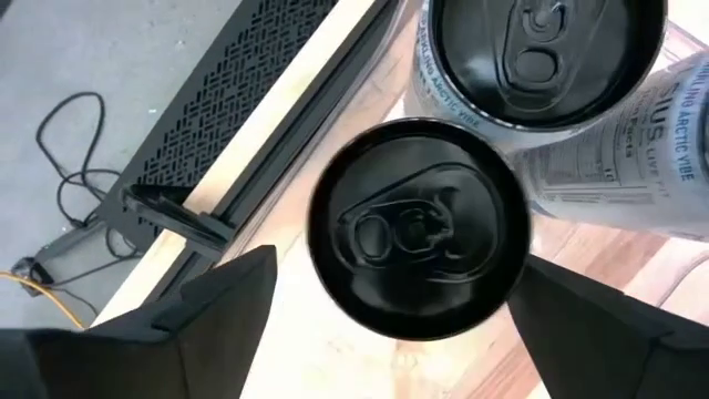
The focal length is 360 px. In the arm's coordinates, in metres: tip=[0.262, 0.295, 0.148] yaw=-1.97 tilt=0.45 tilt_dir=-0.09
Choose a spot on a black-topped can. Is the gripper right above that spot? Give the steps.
Black-topped can: pixel (419, 231)
Spot straight below the gripper: (391, 265)
Error right in the image ≈ 0.008 m
Error up in the image ≈ 0.010 m
Image right, in the arm's axes = (cos(yaw), sin(yaw)) = (cos(-1.97), sin(-1.97)) = (-0.389, -0.921)
Image up, in the arm's axes = (-sin(yaw), cos(yaw)) = (0.921, -0.389)
Move = error right × image right + error up × image up = 0.008 × (-0.389, -0.921) + 0.010 × (0.921, -0.389) = (0.006, -0.011) m
Goal = tip + move = (0.262, 0.295) + (0.006, -0.011) = (0.268, 0.284) m
Distance to move = √(0.006² + (-0.011)²) = 0.013 m
Lined up (within 0.02 m)? 0.013 < 0.02, so yes
